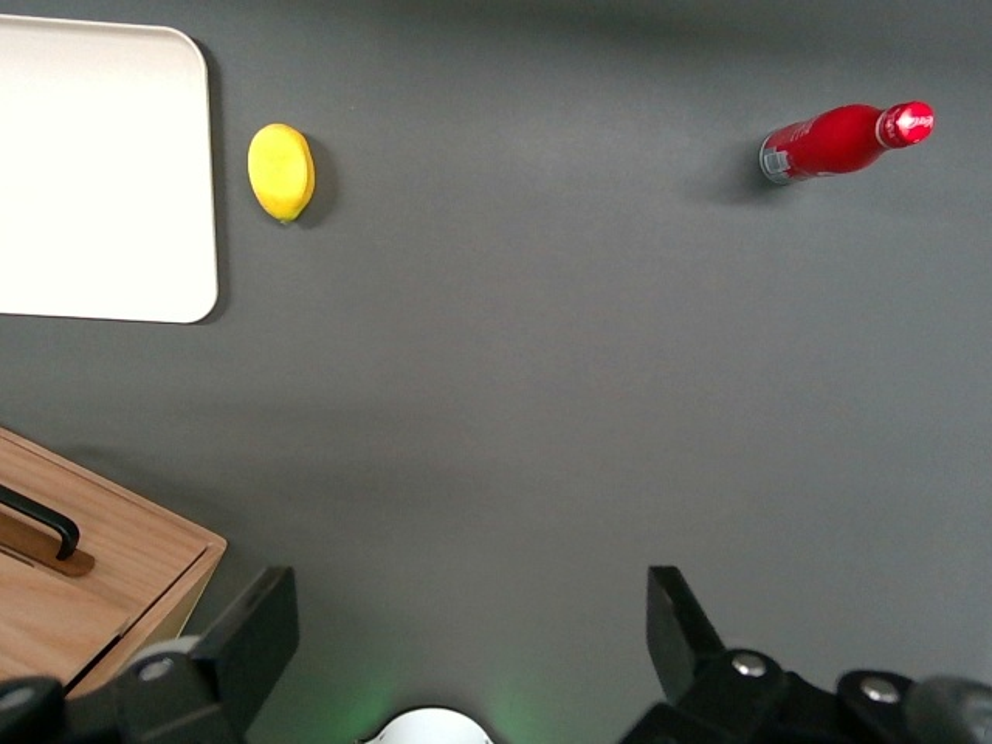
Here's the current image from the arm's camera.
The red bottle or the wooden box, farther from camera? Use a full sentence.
Between the red bottle and the wooden box, the one lying at greater depth is the wooden box.
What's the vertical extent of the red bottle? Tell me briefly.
The red bottle rises 19.6 cm from the table.
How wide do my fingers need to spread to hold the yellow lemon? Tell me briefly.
The yellow lemon has a width of 5.7 cm.
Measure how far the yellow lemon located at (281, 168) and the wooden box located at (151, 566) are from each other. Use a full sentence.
The direct distance between the yellow lemon located at (281, 168) and the wooden box located at (151, 566) works out to 39.4 cm.
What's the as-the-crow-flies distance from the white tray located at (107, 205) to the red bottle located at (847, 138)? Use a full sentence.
In the real scene, the white tray located at (107, 205) and the red bottle located at (847, 138) are separated by 65.6 cm, point to point.
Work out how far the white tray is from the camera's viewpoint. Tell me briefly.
The white tray is at a depth of 57.3 cm.
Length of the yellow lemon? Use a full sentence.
In the real world, the longest dimension of the yellow lemon is about 8.6 cm.
